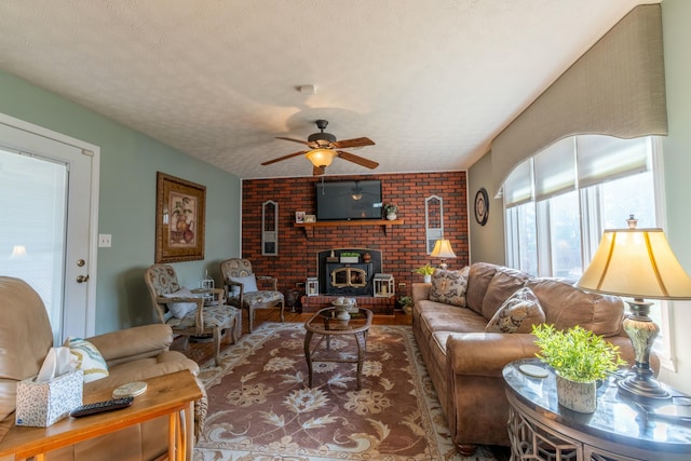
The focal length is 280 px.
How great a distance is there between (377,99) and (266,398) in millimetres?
2567

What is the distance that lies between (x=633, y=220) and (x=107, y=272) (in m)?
3.87

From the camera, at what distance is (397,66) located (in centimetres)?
191

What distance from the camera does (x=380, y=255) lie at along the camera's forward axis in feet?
16.5

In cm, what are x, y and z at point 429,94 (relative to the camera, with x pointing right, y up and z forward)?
(68, 111, 228)

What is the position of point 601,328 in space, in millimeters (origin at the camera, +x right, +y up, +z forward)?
(1456, -558, 1588)

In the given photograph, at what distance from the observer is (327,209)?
5059 millimetres

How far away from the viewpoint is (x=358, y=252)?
509 cm

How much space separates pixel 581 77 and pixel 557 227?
1317 mm

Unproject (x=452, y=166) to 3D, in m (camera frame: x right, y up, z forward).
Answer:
(1.78, 1.05, 4.62)

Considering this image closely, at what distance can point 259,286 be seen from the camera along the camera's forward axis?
16.9 ft

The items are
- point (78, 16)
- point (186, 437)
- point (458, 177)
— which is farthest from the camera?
point (458, 177)

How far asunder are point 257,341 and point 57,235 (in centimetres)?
212

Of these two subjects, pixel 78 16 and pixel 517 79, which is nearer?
pixel 78 16

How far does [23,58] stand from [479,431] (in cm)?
362

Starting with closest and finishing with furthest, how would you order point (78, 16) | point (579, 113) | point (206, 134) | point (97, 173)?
point (78, 16) → point (579, 113) → point (97, 173) → point (206, 134)

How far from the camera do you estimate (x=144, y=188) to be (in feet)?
10.3

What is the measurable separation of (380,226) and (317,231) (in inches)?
45.6

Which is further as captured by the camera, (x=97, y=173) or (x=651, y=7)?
(x=97, y=173)

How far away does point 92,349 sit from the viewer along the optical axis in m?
1.51

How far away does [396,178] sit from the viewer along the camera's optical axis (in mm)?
5023

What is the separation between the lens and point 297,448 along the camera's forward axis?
5.38 ft

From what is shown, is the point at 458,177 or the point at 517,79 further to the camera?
the point at 458,177
